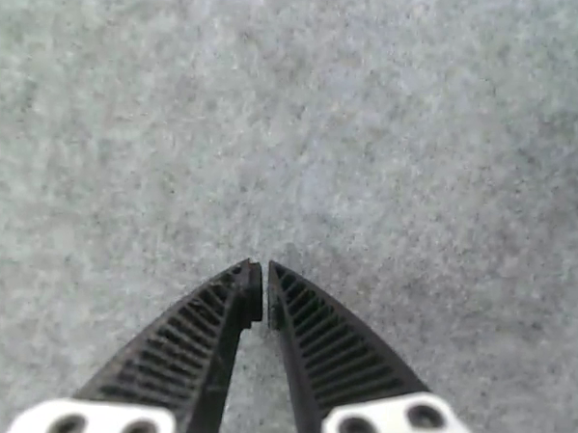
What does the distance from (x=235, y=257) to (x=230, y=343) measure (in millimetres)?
36

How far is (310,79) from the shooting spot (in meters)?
0.14

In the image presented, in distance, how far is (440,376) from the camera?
13.8 centimetres

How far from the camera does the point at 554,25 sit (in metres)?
0.15

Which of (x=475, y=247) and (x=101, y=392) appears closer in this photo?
(x=101, y=392)

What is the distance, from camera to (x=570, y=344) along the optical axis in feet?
0.46

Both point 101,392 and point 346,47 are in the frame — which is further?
point 346,47

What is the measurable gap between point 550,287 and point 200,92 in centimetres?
12.8

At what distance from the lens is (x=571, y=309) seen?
0.465ft

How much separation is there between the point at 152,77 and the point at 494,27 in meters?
0.11

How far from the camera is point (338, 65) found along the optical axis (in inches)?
5.50

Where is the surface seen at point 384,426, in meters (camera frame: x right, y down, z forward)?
(0.016, 0.034, 0.072)

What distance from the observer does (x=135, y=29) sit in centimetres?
13.6

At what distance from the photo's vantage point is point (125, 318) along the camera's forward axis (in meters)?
0.13

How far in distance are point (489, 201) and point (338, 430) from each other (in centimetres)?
9.9

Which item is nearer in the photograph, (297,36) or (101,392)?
(101,392)

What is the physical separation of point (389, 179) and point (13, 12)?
127 mm

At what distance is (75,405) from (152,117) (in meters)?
0.09

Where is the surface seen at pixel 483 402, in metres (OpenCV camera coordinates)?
(0.061, 0.058, 0.138)

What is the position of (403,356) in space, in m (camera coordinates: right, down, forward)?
(0.036, 0.044, 0.138)

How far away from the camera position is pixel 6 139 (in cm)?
13.2
